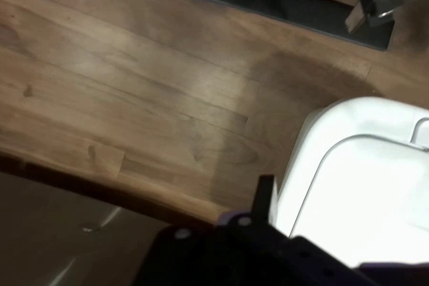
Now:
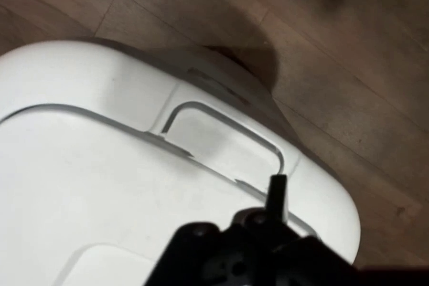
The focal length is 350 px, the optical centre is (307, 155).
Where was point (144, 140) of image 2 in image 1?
[404, 146]
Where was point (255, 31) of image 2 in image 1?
[363, 84]
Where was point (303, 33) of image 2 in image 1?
[401, 75]
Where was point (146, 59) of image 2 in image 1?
[393, 99]
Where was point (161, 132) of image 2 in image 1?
[410, 141]
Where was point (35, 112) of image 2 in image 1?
[347, 142]
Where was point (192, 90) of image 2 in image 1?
[423, 111]
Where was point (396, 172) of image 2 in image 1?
out of view
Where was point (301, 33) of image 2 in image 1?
[400, 75]
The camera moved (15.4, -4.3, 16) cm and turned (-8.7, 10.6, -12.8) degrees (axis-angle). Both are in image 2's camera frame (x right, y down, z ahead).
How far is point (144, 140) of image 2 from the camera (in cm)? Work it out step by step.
Same point in image 1: (404, 146)
Lens distortion: small
With the camera's turn undone = (404, 146) rotated by (8.7, -10.6, 12.8) degrees = (343, 108)
Parallax in x = 343 - 144 = 199 px
Pixels from centre = 343 - 307 = 36 px
Depth = (focal length · move right - pixels from centre · move ahead) / parallax = (350 · 15.4 - 36 · 16) / 199 = (5390 - 576) / 199 = 4814 / 199 = 24.2 cm
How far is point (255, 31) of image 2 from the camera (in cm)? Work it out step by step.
Same point in image 1: (363, 84)
Lens distortion: small
With the camera's turn undone = (363, 84) rotated by (8.7, -10.6, 12.8) degrees = (320, 36)
Parallax in x = 320 - 255 = 65 px
Pixels from centre = 320 - 307 = 13 px
Depth = (focal length · move right - pixels from centre · move ahead) / parallax = (350 · 15.4 - 13 · 16) / 65 = (5390 - 208) / 65 = 5182 / 65 = 79.7 cm
